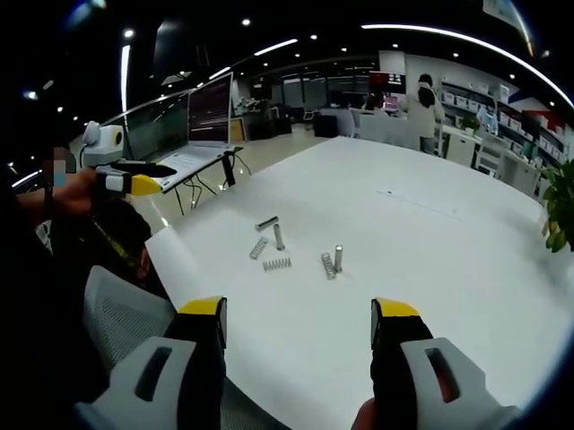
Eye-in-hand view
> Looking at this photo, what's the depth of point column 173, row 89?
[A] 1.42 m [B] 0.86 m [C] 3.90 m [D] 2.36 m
C
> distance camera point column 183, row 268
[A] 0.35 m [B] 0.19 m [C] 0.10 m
A
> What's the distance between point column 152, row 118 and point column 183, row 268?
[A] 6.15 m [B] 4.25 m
A
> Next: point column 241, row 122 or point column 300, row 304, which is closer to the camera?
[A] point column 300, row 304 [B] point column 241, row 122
A
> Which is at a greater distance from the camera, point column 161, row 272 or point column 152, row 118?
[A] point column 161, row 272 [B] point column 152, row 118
B
